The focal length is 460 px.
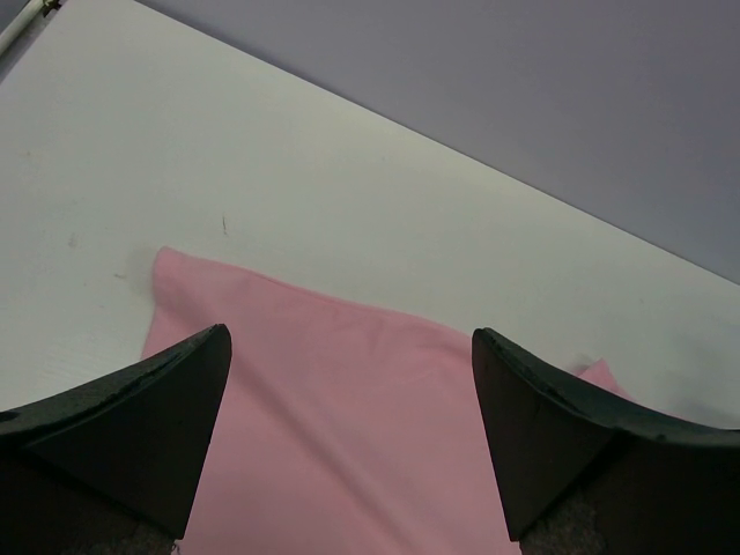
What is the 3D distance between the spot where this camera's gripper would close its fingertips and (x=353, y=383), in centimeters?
22.3

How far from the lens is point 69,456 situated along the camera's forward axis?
7.0 centimetres

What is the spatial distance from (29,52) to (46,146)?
3.49 inches

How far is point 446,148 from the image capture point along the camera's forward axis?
0.497 metres

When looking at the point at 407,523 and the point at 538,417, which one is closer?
the point at 538,417

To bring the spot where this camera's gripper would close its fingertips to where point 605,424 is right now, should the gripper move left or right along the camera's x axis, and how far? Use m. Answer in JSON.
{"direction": "right", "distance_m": 0.042}

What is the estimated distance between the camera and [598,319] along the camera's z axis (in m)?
0.493

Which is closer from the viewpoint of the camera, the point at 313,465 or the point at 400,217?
the point at 313,465

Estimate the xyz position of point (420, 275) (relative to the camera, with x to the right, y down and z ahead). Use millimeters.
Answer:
(49, -6, 426)

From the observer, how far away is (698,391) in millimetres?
514

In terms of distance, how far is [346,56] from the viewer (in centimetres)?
41.6

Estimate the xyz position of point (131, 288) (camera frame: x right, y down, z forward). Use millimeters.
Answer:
(-171, 4, 327)

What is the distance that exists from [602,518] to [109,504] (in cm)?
8.2

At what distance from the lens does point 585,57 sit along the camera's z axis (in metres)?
0.366

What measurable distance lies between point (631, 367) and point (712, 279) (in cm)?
23.1

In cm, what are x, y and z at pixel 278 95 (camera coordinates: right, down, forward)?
(-8.6, -18.1, 43.7)

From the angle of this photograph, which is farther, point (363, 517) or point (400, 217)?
point (400, 217)

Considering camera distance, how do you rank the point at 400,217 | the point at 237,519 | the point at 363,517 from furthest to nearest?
1. the point at 400,217
2. the point at 363,517
3. the point at 237,519

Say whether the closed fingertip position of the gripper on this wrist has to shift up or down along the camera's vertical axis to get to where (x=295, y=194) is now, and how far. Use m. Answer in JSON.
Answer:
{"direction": "up", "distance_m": 0.095}

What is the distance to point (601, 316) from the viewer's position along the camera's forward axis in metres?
0.497

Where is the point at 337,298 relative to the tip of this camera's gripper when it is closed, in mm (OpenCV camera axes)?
(-21, -3, 235)

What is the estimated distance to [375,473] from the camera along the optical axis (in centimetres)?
34.3

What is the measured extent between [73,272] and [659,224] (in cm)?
60.1

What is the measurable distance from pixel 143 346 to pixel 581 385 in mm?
301

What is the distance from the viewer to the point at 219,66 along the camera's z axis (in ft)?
1.390

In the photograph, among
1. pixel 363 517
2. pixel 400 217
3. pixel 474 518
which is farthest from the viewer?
pixel 400 217

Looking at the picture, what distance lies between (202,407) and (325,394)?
234 millimetres
